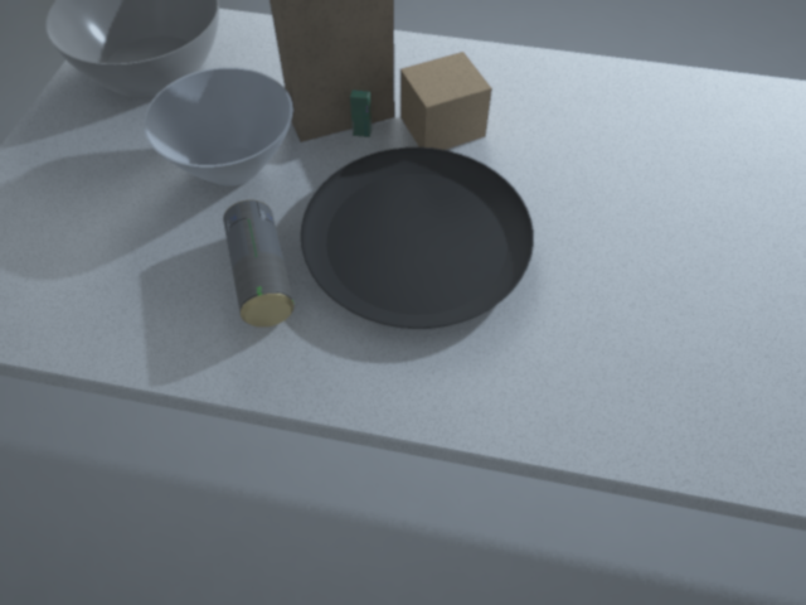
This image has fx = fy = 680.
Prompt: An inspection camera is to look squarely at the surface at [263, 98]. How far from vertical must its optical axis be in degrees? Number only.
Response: 61

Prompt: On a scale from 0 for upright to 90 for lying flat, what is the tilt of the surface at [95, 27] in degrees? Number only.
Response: 31

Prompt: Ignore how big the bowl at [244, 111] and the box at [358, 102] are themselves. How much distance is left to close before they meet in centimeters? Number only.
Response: 7

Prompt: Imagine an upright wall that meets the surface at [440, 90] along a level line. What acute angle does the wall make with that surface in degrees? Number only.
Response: 90

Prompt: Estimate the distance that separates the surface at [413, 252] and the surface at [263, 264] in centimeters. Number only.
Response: 16

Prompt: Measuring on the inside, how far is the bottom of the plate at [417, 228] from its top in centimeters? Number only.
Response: 2

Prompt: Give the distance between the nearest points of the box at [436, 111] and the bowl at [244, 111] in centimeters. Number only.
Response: 14

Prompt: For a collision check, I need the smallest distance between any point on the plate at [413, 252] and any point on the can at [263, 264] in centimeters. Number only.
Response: 2

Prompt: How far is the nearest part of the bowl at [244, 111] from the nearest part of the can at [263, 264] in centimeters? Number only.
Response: 3

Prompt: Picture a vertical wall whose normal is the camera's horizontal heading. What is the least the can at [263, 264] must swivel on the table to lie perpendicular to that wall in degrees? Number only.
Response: 16

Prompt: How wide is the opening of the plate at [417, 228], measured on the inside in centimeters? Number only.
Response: 25

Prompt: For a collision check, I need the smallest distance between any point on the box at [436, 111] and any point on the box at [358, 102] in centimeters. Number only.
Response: 4

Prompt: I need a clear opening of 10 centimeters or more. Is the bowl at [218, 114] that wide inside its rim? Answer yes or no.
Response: Yes

